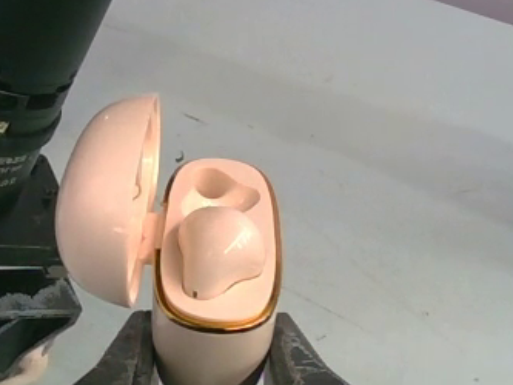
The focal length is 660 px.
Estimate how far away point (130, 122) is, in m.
0.12
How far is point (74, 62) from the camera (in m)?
0.20
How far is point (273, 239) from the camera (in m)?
0.12
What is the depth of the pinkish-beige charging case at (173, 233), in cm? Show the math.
Actual size ≈ 4.8 cm
Opposite edges: (85, 130), (269, 344)
Size in the image = √((269 - 85)² + (344 - 130)²) = 282 px
Distance = focal length × actual size / size in the image = 660 × 4.8 / 282 = 11.2 cm
